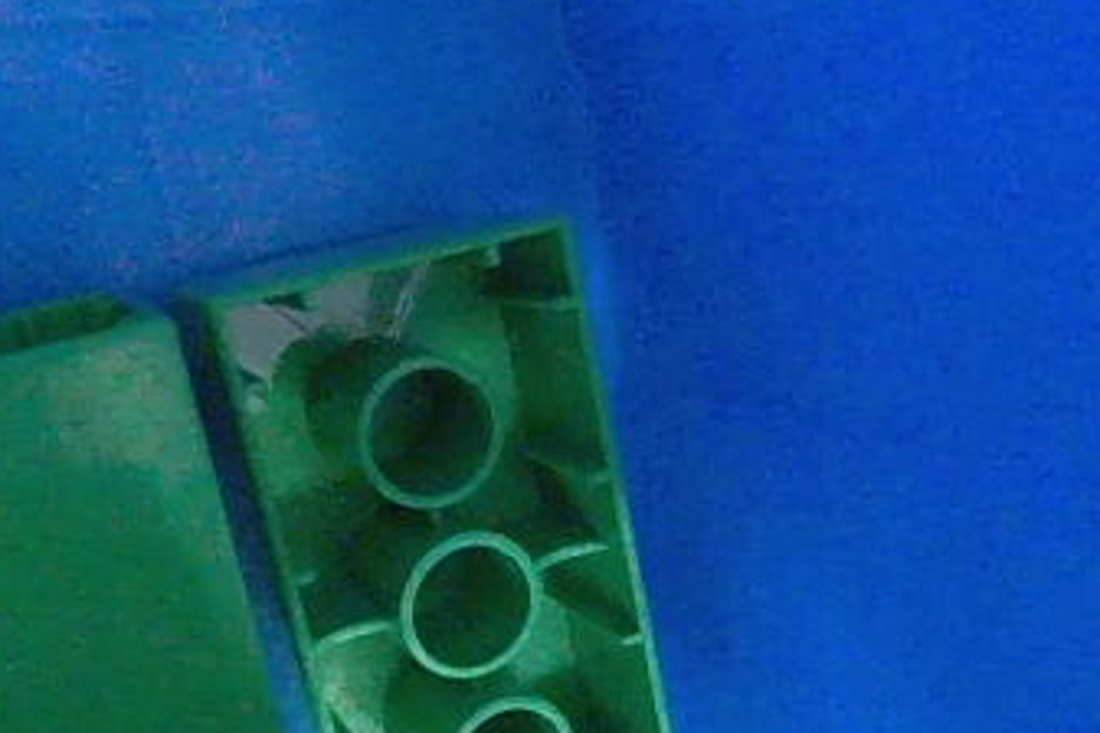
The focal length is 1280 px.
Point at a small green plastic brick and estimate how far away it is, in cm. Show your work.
Location: (420, 407)
Opposite edges: (299, 641), (634, 548)
Size in pixels = sqrt((634 - 299)**2 + (641 - 548)**2) = 348 px
Real size ~ 3.0 cm
Distance = focal length * real size / size in pixels = 1280 * 3.0 / 348 = 11.0 cm
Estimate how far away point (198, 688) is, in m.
0.090
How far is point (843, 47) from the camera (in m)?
0.097
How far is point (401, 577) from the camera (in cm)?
10.6
